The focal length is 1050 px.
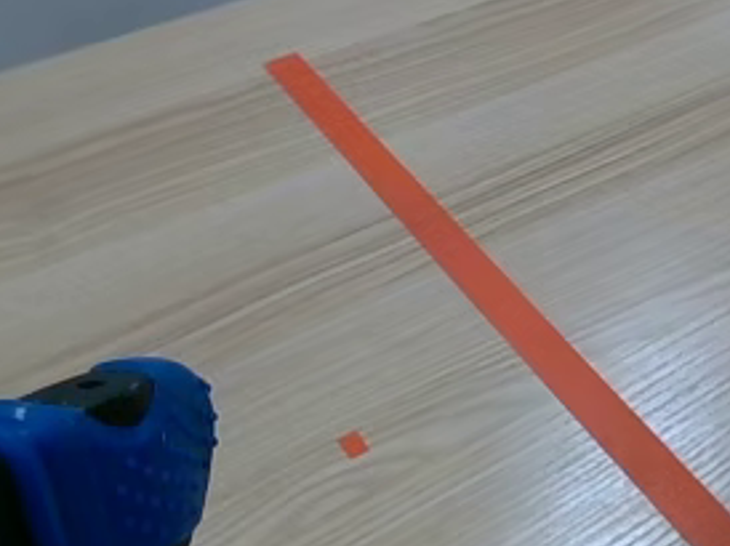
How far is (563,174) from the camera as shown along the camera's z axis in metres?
0.47

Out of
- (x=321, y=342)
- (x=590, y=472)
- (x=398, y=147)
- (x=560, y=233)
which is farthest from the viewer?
(x=398, y=147)

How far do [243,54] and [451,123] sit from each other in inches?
4.74

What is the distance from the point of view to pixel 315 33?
22.40 inches

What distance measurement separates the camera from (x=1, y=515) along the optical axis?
8.6 centimetres

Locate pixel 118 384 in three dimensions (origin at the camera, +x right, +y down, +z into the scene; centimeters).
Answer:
(-2.2, 1.0, 10.0)

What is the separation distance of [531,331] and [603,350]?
0.096 ft

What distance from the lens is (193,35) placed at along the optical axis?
0.57 metres

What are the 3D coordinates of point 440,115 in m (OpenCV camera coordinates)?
(0.038, -0.075, 0.510)

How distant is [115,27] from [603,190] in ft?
2.93

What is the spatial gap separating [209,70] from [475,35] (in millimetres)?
136

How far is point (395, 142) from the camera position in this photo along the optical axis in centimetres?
49.7

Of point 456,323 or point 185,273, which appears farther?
point 185,273

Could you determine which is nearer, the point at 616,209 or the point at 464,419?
the point at 464,419

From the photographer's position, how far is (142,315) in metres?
0.43

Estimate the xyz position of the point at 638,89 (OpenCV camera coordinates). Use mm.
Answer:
(136, -92, 516)

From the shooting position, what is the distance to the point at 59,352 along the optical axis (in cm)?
42.0

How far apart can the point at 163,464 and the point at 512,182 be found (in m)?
0.38

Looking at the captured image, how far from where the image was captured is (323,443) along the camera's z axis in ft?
1.24

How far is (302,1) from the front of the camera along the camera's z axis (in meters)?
0.59

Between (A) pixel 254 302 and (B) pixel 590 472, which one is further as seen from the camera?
(A) pixel 254 302

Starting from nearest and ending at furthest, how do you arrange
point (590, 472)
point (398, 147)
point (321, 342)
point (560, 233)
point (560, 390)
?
point (590, 472), point (560, 390), point (321, 342), point (560, 233), point (398, 147)

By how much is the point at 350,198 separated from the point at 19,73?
19.3 centimetres
